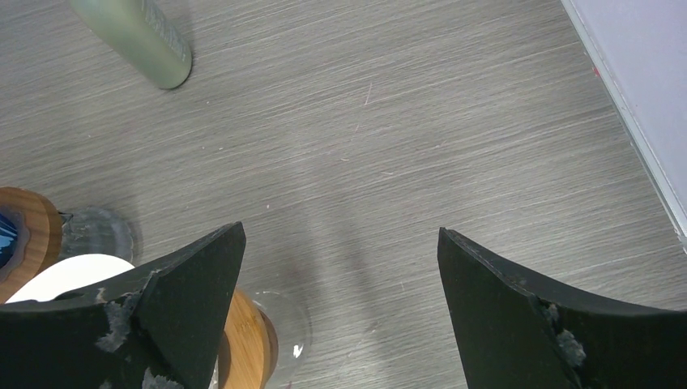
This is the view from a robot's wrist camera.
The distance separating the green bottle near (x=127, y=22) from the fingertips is 33.0 centimetres.
